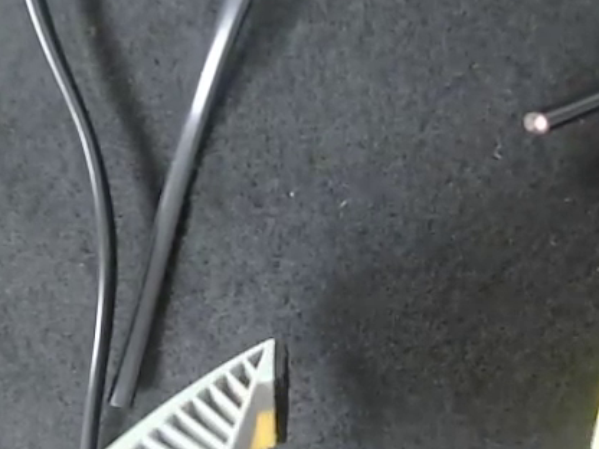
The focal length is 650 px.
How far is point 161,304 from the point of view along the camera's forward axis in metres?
0.155

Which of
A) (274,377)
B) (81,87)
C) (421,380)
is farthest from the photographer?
(81,87)

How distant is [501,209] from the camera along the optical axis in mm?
134

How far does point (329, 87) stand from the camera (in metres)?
0.145

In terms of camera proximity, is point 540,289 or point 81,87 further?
point 81,87

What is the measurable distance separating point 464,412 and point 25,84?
13.0 cm

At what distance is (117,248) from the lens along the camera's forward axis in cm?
15.8

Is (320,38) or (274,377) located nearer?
(274,377)

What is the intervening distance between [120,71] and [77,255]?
45 millimetres

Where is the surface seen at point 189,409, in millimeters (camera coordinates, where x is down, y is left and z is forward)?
(31, 18, 107)

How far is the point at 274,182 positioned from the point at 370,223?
0.94 inches

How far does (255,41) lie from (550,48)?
2.49 inches

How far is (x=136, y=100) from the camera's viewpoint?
158 millimetres

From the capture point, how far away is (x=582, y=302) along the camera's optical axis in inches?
5.08

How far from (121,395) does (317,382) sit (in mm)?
48

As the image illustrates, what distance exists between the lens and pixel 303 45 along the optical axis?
147 millimetres

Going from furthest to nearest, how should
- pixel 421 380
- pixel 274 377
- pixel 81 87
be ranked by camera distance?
pixel 81 87 → pixel 421 380 → pixel 274 377

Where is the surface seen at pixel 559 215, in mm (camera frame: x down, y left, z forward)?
(-2, -53, 131)

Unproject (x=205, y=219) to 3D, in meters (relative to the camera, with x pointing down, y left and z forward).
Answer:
(-0.001, 0.022, 0.152)

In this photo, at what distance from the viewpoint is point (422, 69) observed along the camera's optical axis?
140 millimetres

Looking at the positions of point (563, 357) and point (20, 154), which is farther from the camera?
point (20, 154)

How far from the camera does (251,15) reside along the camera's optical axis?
151mm

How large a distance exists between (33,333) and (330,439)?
0.258 feet
